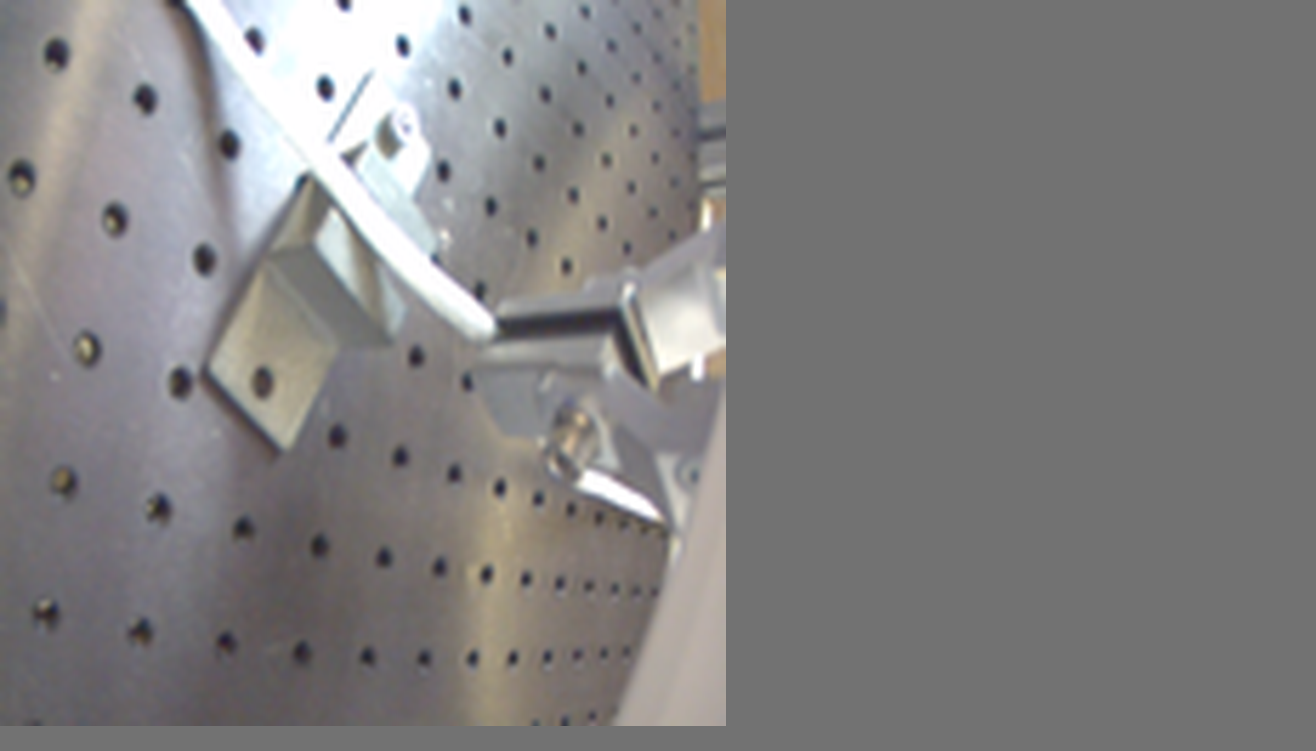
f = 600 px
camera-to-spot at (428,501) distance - 202 millimeters
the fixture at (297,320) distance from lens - 167 millimeters
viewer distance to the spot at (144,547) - 144 millimeters
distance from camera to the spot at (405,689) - 198 millimeters
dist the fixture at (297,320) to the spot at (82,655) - 90 millimeters
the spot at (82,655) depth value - 134 millimeters
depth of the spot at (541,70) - 238 millimeters
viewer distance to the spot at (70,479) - 153 millimeters
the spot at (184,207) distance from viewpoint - 149 millimeters
